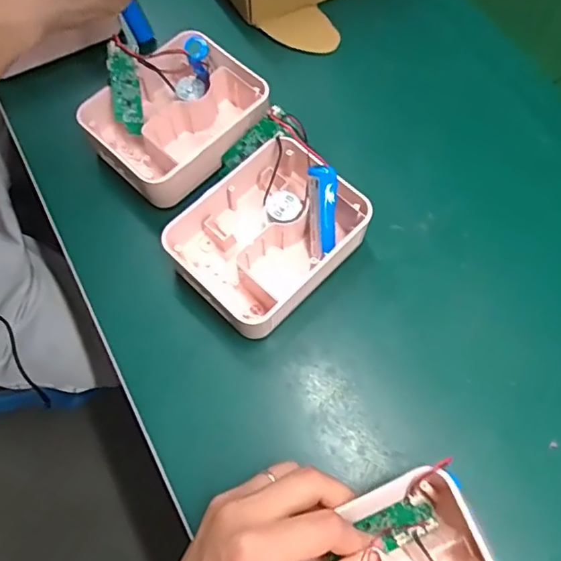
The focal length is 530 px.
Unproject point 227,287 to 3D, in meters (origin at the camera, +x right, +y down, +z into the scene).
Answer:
(-0.039, 0.005, 0.389)

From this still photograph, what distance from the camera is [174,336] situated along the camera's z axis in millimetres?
387

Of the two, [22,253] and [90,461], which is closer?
[22,253]

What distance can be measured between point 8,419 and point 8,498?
0.169m

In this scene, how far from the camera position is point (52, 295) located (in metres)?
0.574

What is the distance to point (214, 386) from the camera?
0.372 metres

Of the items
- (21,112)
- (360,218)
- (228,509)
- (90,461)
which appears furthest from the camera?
(90,461)

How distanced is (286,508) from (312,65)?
38.2 cm

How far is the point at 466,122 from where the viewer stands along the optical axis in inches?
18.83

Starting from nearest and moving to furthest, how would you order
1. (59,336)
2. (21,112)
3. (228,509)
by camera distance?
(228,509), (21,112), (59,336)

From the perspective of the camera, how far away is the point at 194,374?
375 millimetres

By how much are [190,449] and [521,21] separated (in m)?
0.574

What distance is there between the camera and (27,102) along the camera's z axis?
0.451 metres

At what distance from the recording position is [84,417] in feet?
3.510

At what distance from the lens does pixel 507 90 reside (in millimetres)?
480

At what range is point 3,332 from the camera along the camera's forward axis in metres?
0.552

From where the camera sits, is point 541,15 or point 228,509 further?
point 541,15

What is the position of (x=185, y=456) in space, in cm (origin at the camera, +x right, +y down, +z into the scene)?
(-6.3, 11.6, 35.1)

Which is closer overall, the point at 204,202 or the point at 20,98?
the point at 204,202

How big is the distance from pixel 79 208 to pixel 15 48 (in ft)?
0.412

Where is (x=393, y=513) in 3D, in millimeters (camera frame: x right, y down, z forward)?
(67, 136, 312)

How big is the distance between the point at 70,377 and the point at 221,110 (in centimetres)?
34.6

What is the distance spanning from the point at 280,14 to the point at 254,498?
419mm
